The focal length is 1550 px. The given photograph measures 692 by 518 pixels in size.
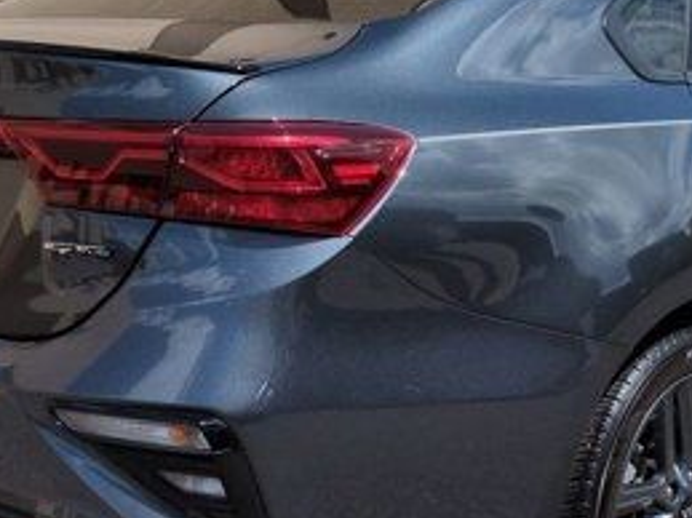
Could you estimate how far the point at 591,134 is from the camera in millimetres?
2862

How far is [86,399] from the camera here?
2.47m

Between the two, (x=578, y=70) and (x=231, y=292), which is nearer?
(x=231, y=292)

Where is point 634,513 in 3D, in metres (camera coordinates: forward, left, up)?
(3.03, -0.57, -0.50)

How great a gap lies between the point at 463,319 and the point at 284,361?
0.35 m

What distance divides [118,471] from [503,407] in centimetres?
66

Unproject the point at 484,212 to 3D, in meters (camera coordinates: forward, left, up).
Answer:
(2.65, -0.24, 0.08)

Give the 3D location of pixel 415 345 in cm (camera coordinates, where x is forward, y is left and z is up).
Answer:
(257, -12, -14)

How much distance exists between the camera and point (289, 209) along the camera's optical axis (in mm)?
2486

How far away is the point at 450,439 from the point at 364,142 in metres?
0.52

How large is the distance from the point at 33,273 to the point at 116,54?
389 mm

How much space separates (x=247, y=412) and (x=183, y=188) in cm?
37

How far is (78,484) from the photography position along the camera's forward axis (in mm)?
2492

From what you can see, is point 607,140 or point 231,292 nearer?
point 231,292

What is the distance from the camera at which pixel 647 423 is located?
301 cm

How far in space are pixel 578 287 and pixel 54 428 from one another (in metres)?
0.94

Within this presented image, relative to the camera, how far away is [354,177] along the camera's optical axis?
2.52m

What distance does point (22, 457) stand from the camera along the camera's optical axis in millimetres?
2558

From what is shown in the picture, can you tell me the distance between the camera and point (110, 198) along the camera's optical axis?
2.53 m

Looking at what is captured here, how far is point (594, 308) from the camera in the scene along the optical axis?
2.78 meters
